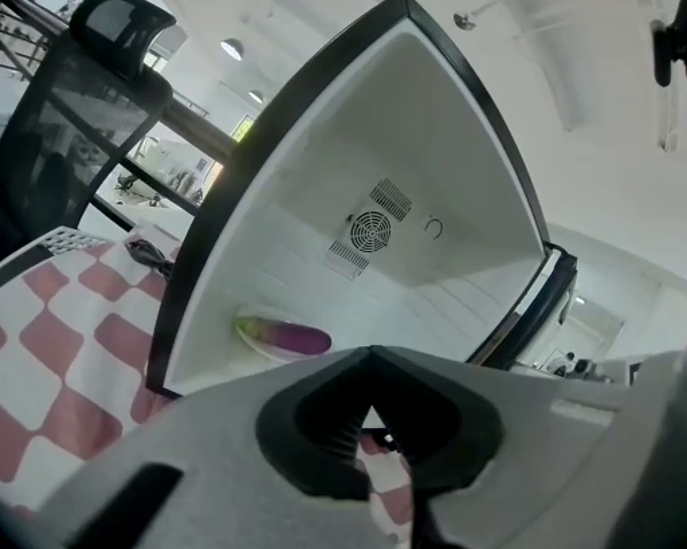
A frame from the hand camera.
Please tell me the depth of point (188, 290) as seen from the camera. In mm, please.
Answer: It's roughly 143 millimetres from the lens.
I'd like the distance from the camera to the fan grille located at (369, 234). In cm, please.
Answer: Approximately 40 centimetres.
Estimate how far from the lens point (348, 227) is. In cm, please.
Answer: I'd estimate 38 centimetres.
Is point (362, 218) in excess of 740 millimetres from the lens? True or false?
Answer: false
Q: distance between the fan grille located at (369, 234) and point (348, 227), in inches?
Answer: Around 2 inches, point to point.
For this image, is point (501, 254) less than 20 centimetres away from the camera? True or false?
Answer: false
